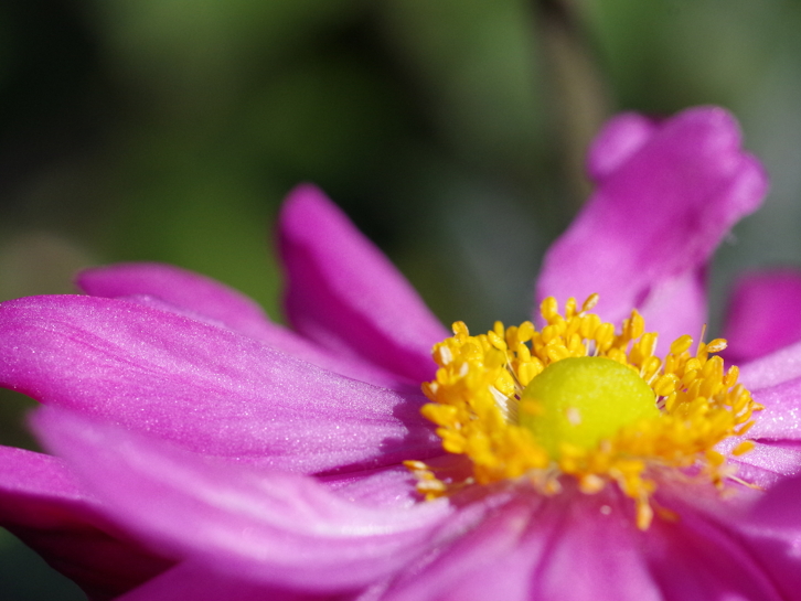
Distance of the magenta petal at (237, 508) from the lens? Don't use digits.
eighty-six millimetres
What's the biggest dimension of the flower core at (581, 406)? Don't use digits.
nineteen millimetres
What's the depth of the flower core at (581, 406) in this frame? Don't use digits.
one hundred one millimetres
